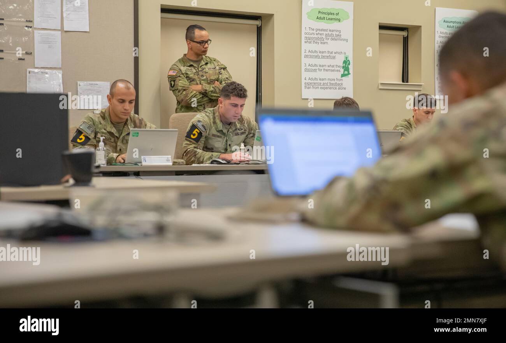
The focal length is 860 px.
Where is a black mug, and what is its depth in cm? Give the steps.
Position in the image: (80, 166)
Edges: (75, 150), (86, 185)
Apparent span = sqrt((86 - 75)^2 + (185 - 150)^2) = 37 px
Physical span ≈ 12.3 cm
Distance from the camera = focal length * physical span / apparent span = 860 * 12.3 / 37 = 285.9 cm
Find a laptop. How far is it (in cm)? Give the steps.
Position in the image: (317, 146)
Edges: (265, 145), (377, 138)
Apparent span = sqrt((377 - 265)^2 + (145 - 138)^2) = 112 px
Physical span ≈ 33.3 cm
Distance from the camera = focal length * physical span / apparent span = 860 * 33.3 / 112 = 255.7 cm
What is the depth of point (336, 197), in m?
2.184
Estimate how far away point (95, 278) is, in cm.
188.9
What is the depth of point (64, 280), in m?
1.877
